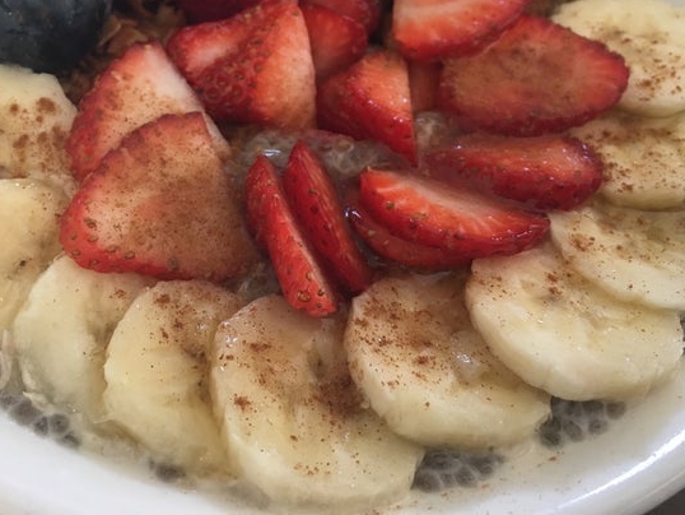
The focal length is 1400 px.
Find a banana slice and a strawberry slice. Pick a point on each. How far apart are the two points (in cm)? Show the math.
Banana slice: pixel (303, 413), depth ≈ 16.4 cm
Strawberry slice: pixel (159, 207), depth ≈ 17.8 cm
Difference in the image plane ≈ 3.0 cm
Depth difference = 17.8 − 16.4 = 1.4 cm
Distance = √(difference in the image plane² + depth difference²) = √(3.0² + 1.4²) = 3.3 cm
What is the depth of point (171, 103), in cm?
19.3
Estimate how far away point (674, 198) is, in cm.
18.6
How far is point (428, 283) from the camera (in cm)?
17.8
